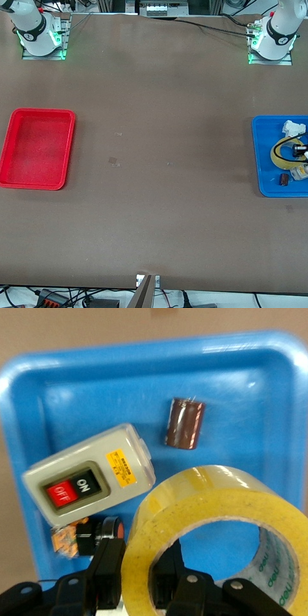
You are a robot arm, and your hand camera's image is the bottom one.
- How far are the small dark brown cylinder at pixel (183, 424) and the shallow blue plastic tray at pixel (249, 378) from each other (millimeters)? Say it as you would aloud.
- seventy-six millimetres
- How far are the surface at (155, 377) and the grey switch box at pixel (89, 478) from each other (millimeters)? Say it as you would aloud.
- one hundred ten millimetres
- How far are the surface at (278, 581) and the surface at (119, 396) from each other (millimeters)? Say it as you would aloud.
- one hundred ninety-one millimetres
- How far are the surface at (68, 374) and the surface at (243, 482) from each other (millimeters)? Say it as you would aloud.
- one hundred seventy-eight millimetres
